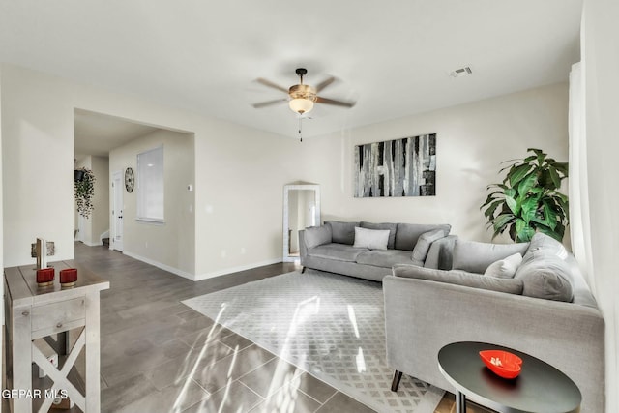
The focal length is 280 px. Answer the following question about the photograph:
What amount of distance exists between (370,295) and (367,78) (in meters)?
2.72

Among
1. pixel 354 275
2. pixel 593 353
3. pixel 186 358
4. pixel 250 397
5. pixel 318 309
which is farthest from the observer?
pixel 354 275

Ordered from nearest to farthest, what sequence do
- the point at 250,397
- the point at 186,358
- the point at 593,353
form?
the point at 593,353 → the point at 250,397 → the point at 186,358

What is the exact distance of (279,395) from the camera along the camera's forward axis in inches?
71.3

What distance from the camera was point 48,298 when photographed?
4.62 ft

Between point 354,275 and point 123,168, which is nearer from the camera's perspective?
point 354,275

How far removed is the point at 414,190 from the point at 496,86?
1797mm

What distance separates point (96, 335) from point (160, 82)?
2926 millimetres

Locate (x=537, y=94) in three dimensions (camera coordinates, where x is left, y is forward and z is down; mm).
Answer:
(-2933, 3621, -1444)

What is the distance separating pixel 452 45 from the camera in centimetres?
265

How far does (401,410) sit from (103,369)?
2115 millimetres

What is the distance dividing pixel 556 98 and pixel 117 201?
29.7ft

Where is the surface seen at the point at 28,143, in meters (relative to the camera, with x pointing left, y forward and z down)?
(2.97, 2.97, -0.66)

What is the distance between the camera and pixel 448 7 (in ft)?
7.00

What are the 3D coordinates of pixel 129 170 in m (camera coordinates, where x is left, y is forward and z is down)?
(4.26, 6.65, -0.85)

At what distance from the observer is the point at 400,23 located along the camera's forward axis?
2326 mm

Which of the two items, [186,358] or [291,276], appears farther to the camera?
[291,276]

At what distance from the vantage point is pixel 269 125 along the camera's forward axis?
5195 millimetres

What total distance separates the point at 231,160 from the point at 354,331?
3589mm

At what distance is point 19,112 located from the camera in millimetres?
2941

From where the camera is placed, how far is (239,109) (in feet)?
14.3

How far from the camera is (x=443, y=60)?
2.91 meters

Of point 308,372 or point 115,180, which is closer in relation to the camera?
point 308,372
